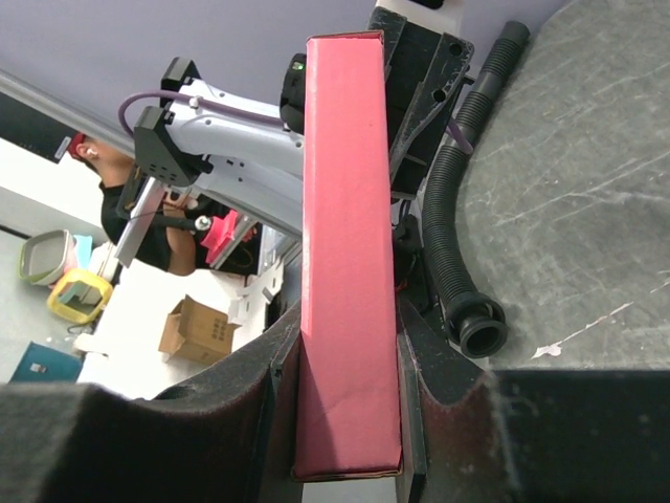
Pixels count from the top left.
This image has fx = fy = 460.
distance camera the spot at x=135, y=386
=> Around 271 cm.
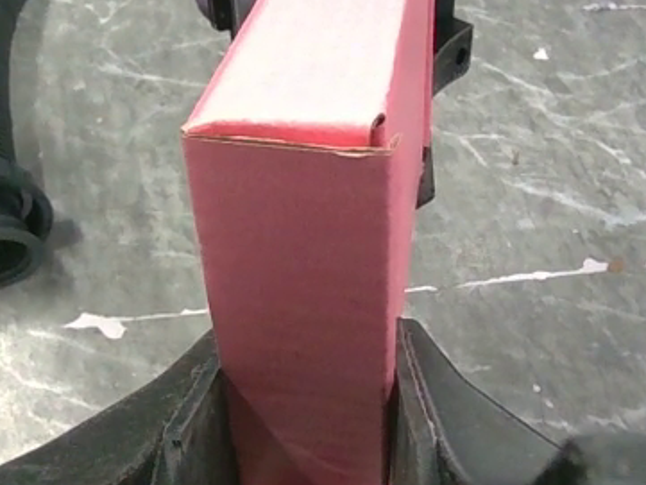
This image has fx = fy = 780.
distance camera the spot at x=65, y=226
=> Around 48 cm.
